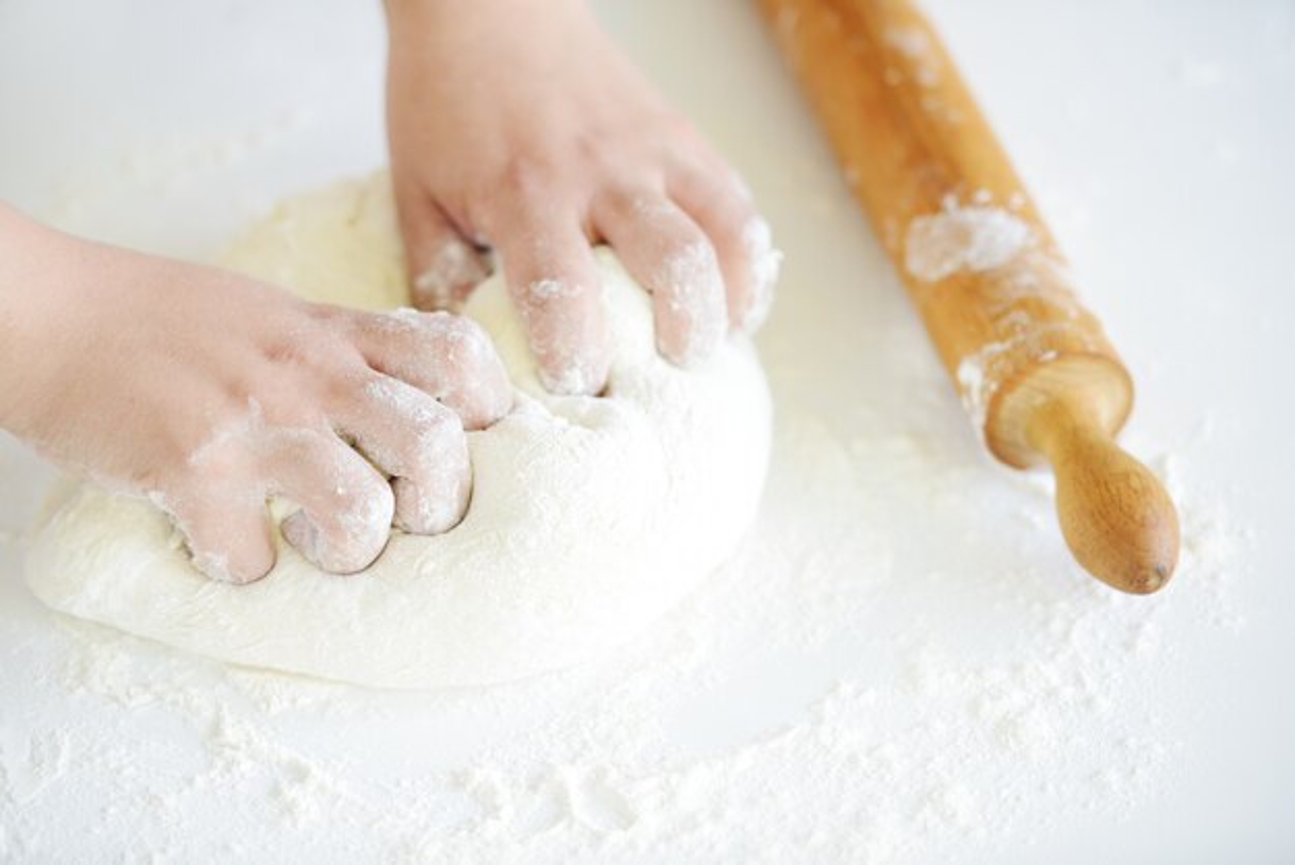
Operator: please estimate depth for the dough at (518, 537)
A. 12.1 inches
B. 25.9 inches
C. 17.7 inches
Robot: B. 25.9 inches
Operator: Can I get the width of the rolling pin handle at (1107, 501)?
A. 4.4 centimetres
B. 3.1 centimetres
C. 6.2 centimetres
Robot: B. 3.1 centimetres
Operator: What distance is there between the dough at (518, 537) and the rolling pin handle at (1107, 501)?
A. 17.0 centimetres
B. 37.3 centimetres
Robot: A. 17.0 centimetres
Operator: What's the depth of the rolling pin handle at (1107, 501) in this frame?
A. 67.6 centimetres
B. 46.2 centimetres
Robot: A. 67.6 centimetres
